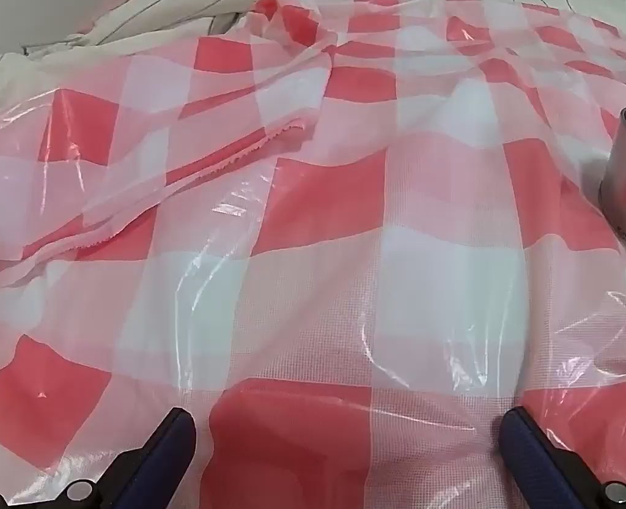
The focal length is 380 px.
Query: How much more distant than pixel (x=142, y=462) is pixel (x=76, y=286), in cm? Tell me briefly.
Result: Roughly 8.9 cm farther from the camera.
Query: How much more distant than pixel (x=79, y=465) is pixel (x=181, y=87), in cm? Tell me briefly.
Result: Roughly 18.1 cm farther from the camera.
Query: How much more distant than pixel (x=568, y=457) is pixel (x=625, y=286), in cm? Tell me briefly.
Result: Roughly 4.2 cm farther from the camera.
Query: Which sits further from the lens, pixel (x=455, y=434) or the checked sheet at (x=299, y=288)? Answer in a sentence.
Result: The checked sheet at (x=299, y=288) is more distant.
